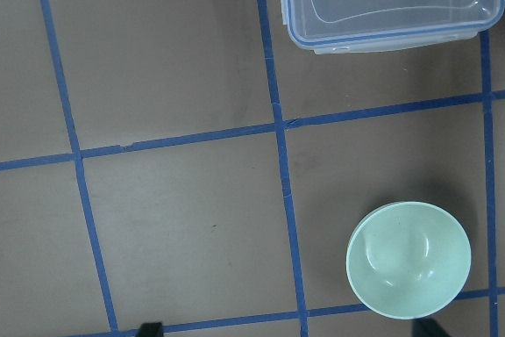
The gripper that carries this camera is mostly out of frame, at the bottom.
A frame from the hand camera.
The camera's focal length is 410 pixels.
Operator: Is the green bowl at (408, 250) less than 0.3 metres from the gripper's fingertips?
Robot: No
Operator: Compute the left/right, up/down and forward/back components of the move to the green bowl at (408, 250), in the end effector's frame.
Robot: Right 0.171 metres / down 0.061 metres / forward 0.327 metres
